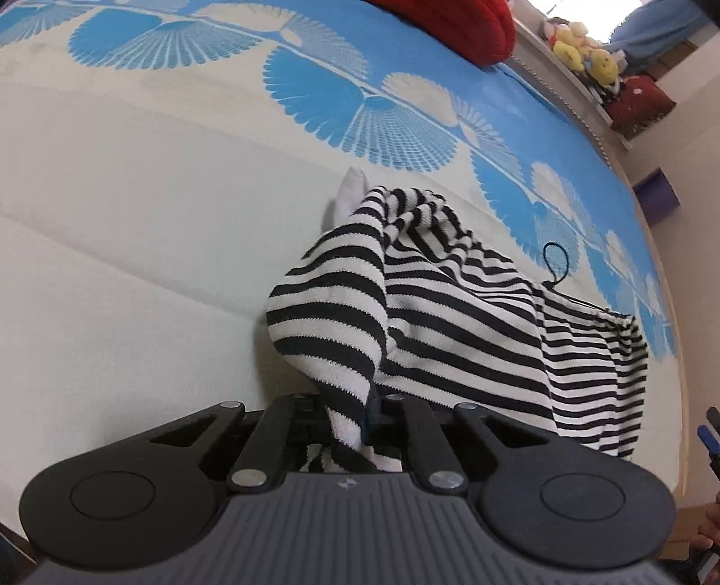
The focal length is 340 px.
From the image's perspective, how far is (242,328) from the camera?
0.643 ft

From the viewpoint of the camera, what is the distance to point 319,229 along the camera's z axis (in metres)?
0.247

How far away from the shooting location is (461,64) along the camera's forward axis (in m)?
0.576

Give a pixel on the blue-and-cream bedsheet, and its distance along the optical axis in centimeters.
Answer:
[158,225], 19.2 centimeters

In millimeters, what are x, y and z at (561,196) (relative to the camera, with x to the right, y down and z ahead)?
(397, -194, 518)

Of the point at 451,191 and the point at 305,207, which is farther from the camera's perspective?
the point at 451,191

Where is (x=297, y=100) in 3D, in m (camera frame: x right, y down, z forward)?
(-0.054, -0.201, 0.291)

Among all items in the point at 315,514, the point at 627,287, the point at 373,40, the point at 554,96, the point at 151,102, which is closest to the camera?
the point at 315,514

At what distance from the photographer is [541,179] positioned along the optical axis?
0.500m

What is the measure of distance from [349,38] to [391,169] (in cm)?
29.1

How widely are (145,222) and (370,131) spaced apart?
0.241 metres

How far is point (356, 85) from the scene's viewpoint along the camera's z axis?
0.348 meters

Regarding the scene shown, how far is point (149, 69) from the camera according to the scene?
22.6cm

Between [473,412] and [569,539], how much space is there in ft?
0.174

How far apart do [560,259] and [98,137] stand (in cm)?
56.1

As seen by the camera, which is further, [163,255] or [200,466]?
[163,255]

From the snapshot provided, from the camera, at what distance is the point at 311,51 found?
1.118 ft

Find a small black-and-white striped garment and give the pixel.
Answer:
(450, 315)

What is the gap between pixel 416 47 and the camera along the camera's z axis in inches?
19.64
